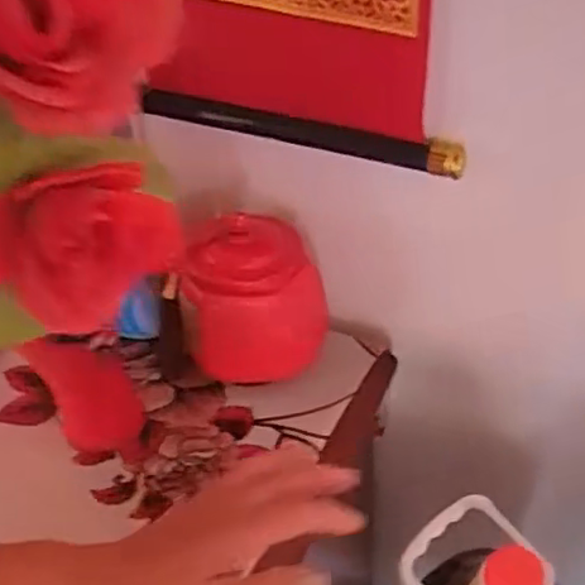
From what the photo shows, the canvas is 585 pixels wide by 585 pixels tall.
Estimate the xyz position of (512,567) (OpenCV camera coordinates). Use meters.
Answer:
(0.144, 0.183, 0.451)

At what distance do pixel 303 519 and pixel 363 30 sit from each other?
0.310 metres

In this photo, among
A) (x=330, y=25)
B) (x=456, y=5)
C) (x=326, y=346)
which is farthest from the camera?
(x=326, y=346)

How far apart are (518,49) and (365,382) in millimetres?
274

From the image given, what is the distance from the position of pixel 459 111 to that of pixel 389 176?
2.97 inches

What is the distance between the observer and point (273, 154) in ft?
1.902

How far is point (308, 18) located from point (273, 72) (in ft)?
0.202

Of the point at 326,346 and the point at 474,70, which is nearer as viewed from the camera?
the point at 474,70

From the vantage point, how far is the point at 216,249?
21.95 inches

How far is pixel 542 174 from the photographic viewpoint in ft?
1.645

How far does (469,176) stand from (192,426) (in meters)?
0.281

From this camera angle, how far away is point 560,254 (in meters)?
0.537

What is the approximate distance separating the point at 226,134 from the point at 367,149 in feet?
0.377

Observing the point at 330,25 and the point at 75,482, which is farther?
the point at 75,482

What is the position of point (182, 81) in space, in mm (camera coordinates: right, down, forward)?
(-80, -159, 606)

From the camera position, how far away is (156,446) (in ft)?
1.850

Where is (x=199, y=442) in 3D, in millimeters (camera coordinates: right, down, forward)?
(-69, 115, 563)

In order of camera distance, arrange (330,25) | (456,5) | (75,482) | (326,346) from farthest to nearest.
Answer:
(326,346), (75,482), (330,25), (456,5)

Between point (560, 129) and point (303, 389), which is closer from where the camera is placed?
point (560, 129)

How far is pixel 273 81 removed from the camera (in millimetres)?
556

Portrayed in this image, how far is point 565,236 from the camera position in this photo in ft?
1.725

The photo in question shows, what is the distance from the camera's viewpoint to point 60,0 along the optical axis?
0.725 feet

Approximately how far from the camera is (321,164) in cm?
56.4
